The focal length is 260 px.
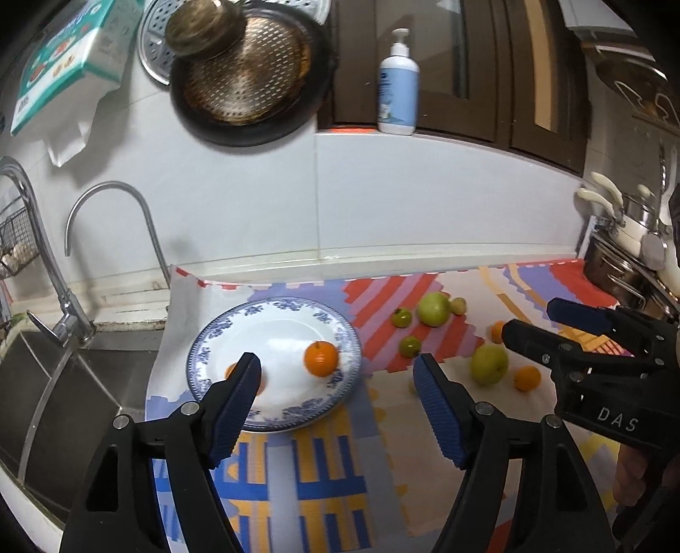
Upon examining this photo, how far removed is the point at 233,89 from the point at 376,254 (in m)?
0.340

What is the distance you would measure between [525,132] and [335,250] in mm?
509

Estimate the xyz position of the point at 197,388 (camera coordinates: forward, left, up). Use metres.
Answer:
(0.251, 0.158, -0.112)

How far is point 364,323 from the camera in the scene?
1.198 ft

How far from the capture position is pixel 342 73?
318 millimetres

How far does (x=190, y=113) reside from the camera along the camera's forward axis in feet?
0.791

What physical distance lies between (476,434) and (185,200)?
430 mm

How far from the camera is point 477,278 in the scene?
0.450 m

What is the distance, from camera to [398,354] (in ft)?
1.037

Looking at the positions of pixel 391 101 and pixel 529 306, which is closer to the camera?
pixel 391 101

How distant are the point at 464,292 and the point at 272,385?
348 mm

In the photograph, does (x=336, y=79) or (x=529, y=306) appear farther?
(x=529, y=306)

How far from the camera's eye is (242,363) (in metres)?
0.100

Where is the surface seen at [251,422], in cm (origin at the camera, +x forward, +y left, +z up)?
(22.5, 8.5, -13.2)

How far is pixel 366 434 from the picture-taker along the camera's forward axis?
0.228 metres

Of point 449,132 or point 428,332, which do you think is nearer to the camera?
point 428,332

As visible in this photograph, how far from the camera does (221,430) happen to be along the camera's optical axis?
69mm
